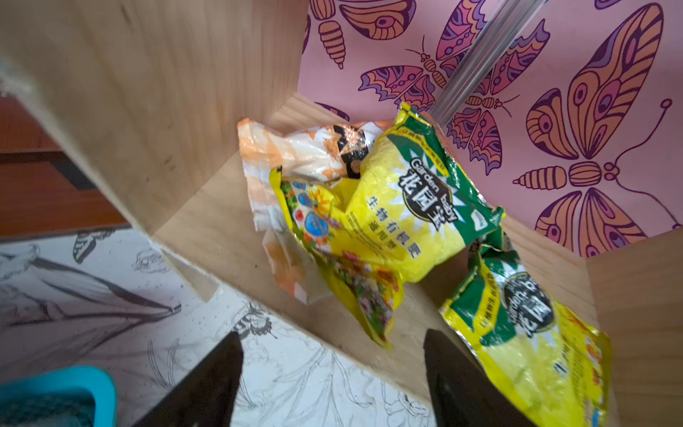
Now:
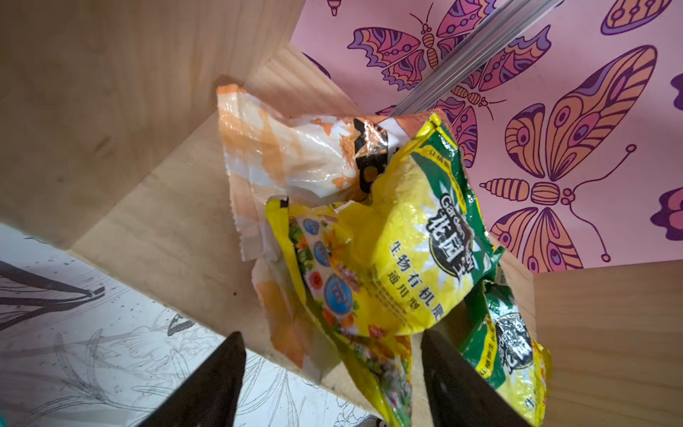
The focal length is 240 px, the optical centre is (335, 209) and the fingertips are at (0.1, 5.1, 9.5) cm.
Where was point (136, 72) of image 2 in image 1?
[182, 115]
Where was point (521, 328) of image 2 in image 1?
[533, 288]
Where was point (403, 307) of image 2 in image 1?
[380, 246]
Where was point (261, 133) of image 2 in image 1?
[267, 147]
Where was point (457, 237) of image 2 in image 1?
[429, 190]
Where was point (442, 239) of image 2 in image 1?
[415, 192]
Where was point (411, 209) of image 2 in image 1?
[382, 171]
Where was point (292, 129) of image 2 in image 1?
[286, 139]
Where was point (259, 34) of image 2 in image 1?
[265, 87]
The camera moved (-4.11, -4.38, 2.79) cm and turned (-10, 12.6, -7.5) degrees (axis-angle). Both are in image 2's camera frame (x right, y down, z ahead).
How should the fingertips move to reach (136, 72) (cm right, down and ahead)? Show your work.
In image 1: (182, 115)
Lens distortion: small
Corrected for the turn = (182, 115) rotated by (10, -12.6, 7.5) degrees = (92, 6)
Parallax in y = 6 - 72 = -66 px
Pixels from centre = 6 - 209 = -203 px
Depth = (focal length * move down - pixels from centre * move ahead) / parallax = (240 * (-4.38) - (-203) * 2.79) / (-66) = (-1051.2 - (-566.37)) / (-66) = -484.83 / (-66) = 7.3 cm
Right of the camera: about -6.1 cm
Down from the camera: about -3.9 cm
Offset = (right, down, depth) - fingertips = (-6.1, -3.9, 7.3) - (0.1, 5.1, 9.5) = (-6.2, -9.0, -2.2) cm
Between the fingers? no
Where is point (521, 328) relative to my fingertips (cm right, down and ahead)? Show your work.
In image 1: (533, 288)
Lens distortion: small
Corrected for the turn = (533, 288) rotated by (10, -12.6, 7.5) degrees = (444, 254)
Parallax in x = 444 - 521 = -77 px
Pixels from centre = 444 - 335 = 109 px
Depth = (focal length * move right - pixels from centre * move ahead) / parallax = (240 * (-4.11) - 109 * 2.79) / (-77) = (-986.4 - 304.11) / (-77) = -1290.51 / (-77) = 16.8 cm
Right of the camera: about 13.1 cm
Down from the camera: about 7.8 cm
Offset = (right, down, depth) - fingertips = (13.1, 7.8, 16.8) - (0.1, 5.1, 9.5) = (13.0, 2.7, 7.3) cm
Between the fingers? no
